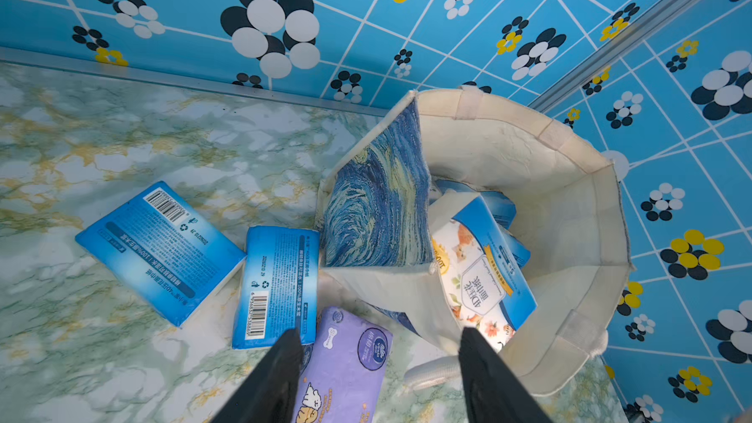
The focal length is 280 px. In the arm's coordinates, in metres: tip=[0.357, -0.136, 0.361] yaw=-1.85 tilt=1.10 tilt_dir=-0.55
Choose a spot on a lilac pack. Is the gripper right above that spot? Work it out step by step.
Lilac pack: at (342, 383)
Spot straight below the gripper: (245, 367)
Offset right in the image ≈ 0.107 m
Offset up in the image ≈ -0.015 m
Image right, in the arm's axes = (cos(yaw), sin(yaw)) = (cos(-1.85), sin(-1.85)) = (-0.276, -0.961)
Image up, in the arm's axes = (-sin(yaw), cos(yaw)) = (0.961, -0.276)
Move = offset right × image right + offset up × image up = 0.107 × (-0.276, -0.961) + (-0.015) × (0.961, -0.276) = (-0.044, -0.099) m
New position = tip + move = (0.357, -0.136) + (-0.044, -0.099) = (0.313, -0.235) m
Distance to move = √((-0.044)² + (-0.099)²) = 0.108 m
Lined up (within 0.02 m)? 0.108 ≥ 0.02, so no
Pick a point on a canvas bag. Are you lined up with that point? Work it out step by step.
Canvas bag: at (571, 208)
Spot straight below the gripper: (245, 367)
Offset right in the image ≈ 0.365 m
Offset up in the image ≈ 0.179 m
Image right, in the arm's axes = (cos(yaw), sin(yaw)) = (cos(-1.85), sin(-1.85)) = (-0.276, -0.961)
Image up, in the arm's axes = (-sin(yaw), cos(yaw)) = (0.961, -0.276)
Move = offset right × image right + offset up × image up = 0.365 × (-0.276, -0.961) + 0.179 × (0.961, -0.276) = (0.071, -0.400) m
New position = tip + move = (0.357, -0.136) + (0.071, -0.400) = (0.428, -0.536) m
Distance to move = √(0.071² + (-0.400)²) = 0.406 m
Lined up (within 0.02 m)? 0.406 ≥ 0.02, so no
